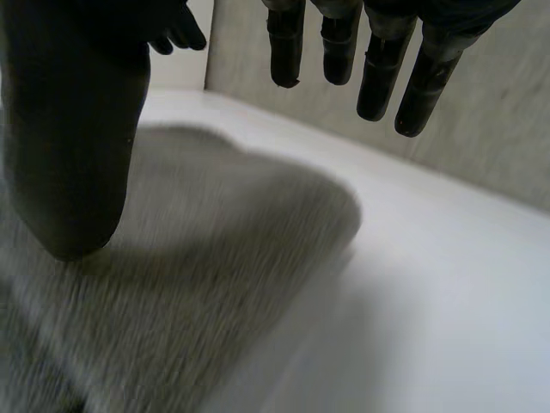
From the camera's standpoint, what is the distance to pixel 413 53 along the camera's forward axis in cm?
58.4

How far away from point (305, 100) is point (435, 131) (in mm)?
278

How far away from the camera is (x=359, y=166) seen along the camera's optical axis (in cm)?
56.9

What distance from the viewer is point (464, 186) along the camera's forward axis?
22.39 inches

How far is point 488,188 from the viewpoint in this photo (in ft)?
1.830

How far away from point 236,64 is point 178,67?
5.59 inches

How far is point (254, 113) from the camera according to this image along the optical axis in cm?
76.8

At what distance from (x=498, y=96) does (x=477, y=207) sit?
0.182 m

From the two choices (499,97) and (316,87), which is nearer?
(499,97)

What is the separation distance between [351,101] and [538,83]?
0.973ft

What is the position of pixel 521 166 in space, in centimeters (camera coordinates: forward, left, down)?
(52.3, -38.9, -5.8)

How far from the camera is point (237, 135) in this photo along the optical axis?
2.002ft

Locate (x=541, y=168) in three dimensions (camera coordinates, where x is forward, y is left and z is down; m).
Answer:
(0.508, -0.409, -0.054)

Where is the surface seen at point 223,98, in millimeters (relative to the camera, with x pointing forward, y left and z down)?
(841, 120, -261)

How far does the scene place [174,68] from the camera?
31.95 inches

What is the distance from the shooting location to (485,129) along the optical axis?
0.543m

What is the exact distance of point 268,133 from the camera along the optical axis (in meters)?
0.650

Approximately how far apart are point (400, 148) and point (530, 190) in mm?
214

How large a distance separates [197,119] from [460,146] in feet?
1.562

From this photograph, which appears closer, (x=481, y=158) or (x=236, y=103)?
(x=481, y=158)
